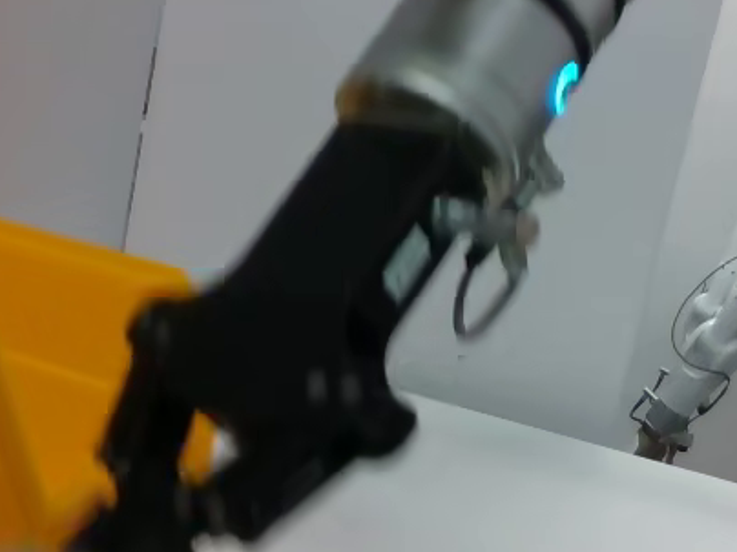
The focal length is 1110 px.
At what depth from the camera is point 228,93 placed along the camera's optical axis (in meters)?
0.843

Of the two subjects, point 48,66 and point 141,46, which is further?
point 141,46

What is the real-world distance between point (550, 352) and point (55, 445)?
0.423 meters

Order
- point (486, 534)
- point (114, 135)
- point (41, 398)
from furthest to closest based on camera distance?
1. point (114, 135)
2. point (486, 534)
3. point (41, 398)

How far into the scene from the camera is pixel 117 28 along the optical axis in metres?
0.784

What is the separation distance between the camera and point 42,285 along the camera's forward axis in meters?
0.515

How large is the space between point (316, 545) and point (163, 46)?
1.499 ft

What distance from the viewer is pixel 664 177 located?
80.1 centimetres

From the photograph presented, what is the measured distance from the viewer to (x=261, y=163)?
84.7cm

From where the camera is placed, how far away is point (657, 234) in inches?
31.77

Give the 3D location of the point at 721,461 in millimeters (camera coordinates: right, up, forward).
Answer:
(787, -417, 2533)

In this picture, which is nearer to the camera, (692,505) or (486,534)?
(486,534)

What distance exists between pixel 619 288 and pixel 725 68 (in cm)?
179.3

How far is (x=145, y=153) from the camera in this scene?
861mm

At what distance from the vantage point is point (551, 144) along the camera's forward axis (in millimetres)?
811

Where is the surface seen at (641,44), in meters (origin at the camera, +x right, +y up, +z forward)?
(0.191, 0.163, 0.793)

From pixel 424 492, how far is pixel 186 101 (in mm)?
380

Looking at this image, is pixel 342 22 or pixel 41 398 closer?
pixel 41 398

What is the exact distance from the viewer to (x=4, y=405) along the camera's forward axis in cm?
37.6

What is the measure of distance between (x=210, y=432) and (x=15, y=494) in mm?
121

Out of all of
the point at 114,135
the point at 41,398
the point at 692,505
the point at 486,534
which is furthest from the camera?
the point at 114,135

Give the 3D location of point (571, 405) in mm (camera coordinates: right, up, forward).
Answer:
(151, -97, 836)

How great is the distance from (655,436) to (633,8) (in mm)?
1381
